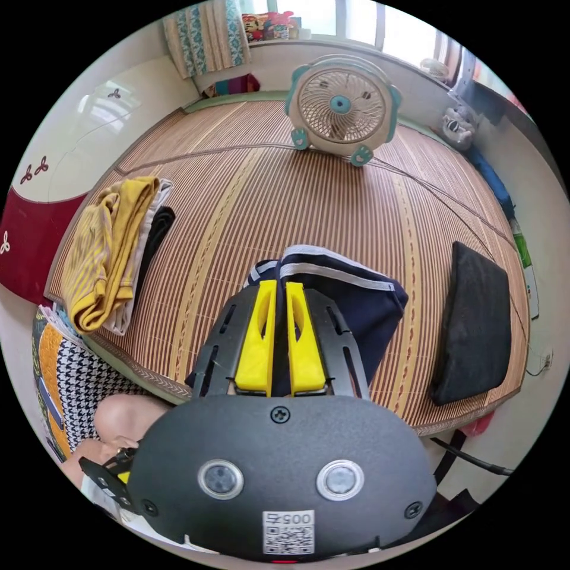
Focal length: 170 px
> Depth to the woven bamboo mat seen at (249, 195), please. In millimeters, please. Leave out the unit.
365
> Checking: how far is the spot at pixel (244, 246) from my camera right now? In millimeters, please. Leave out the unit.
330
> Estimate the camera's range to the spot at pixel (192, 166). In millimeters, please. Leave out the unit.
434
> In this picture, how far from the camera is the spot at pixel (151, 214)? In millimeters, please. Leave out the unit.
271
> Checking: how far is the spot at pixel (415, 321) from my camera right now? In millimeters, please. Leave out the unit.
281
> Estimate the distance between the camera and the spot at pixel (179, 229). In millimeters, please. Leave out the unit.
342
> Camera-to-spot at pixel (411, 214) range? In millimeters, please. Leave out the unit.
348
